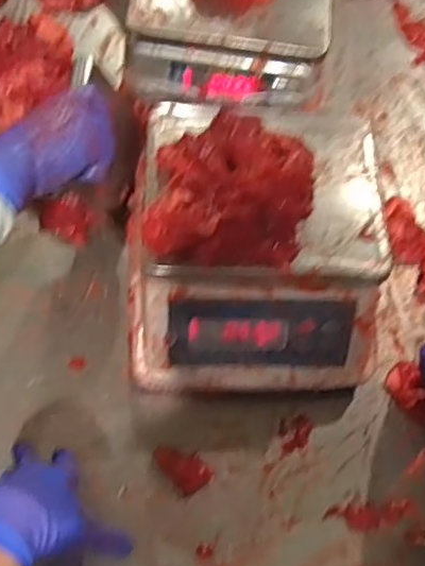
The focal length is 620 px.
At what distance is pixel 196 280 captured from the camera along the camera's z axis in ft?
1.707

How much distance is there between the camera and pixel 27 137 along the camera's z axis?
531 mm

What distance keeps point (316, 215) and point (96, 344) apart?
257 mm

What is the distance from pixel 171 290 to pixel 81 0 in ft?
1.623

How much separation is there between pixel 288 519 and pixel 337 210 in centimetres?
27.8

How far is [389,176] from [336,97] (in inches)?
5.06

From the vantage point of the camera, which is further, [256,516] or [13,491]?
[256,516]

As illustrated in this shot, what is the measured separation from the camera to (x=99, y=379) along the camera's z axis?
61.9 cm

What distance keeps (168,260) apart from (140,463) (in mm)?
201

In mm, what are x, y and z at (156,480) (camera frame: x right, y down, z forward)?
(-50, 177, 567)

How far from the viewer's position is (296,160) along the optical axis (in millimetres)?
503

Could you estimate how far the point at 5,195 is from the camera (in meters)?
0.503

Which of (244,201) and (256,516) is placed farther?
(256,516)

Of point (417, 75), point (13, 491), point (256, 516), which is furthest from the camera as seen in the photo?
point (417, 75)

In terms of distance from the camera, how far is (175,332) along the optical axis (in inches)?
21.58

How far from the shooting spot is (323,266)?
508 millimetres

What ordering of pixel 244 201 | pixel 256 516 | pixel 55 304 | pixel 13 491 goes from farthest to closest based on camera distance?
pixel 55 304 > pixel 256 516 > pixel 244 201 > pixel 13 491

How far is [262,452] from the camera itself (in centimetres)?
58.5

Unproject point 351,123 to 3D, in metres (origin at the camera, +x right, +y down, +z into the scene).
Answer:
(0.133, -0.153, 0.592)

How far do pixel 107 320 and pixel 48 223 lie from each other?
0.127m

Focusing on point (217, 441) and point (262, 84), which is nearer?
point (217, 441)

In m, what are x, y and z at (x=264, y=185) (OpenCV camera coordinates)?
(0.040, -0.076, 0.482)

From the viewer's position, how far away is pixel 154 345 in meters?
0.557
